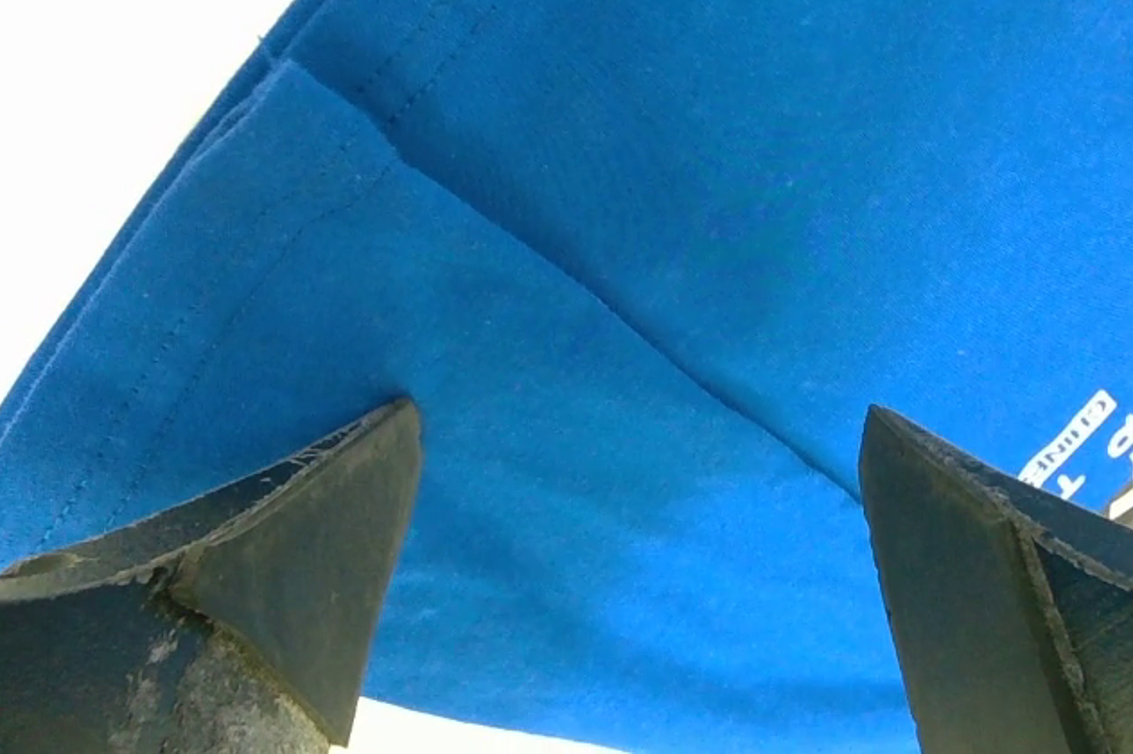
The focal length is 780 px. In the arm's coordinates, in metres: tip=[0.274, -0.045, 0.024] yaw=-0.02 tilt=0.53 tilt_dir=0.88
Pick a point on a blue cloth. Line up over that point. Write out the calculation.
Blue cloth: at (661, 175)
Going straight down, the gripper lands at: (611, 385)
Gap right in the image ≈ 0.011 m
Gap up in the image ≈ 0.043 m
Image right, in the arm's axes = (cos(yaw), sin(yaw)) = (cos(-0.02), sin(-0.02)) = (1.000, -0.020)
Image up, in the arm's axes = (-sin(yaw), cos(yaw)) = (0.020, 1.000)
Move = gap right × image right + gap up × image up = 0.011 × (1.000, -0.020) + 0.043 × (0.020, 1.000) = (0.012, 0.043) m
Target = tip + move = (0.274, -0.045) + (0.012, 0.043) = (0.286, -0.002) m
Length of the move = √(0.012² + 0.043²) = 0.045 m
Lined up to begin with (within 0.02 m)? 0.045 ≥ 0.02, so no
